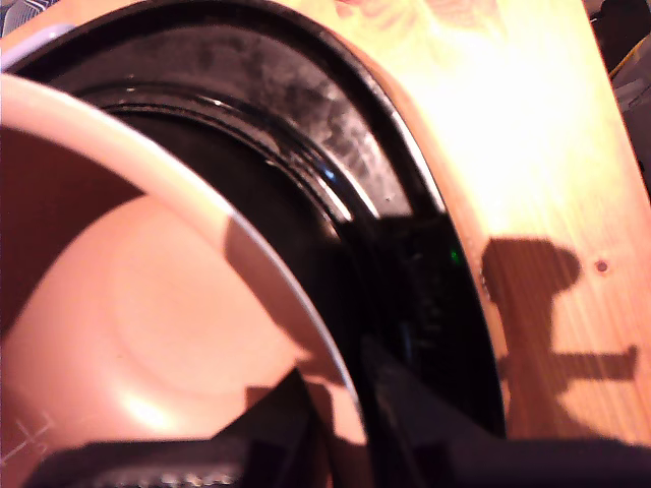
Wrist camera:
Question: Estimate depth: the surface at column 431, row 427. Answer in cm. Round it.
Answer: The surface at column 431, row 427 sits about 8 cm away.

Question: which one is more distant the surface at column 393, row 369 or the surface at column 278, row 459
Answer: The surface at column 393, row 369 is the more distant one.

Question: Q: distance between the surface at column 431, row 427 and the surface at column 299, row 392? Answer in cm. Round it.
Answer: Looks like 3 cm.

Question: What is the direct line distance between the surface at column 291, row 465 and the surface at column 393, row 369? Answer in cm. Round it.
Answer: ~4 cm

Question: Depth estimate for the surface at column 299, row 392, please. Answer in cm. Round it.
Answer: Depth: 10 cm.

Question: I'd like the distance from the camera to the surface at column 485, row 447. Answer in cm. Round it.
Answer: 6 cm from the camera.

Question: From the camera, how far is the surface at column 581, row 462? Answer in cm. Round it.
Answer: It's about 5 cm away.

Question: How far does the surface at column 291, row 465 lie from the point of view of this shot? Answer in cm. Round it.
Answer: It's 8 cm away.

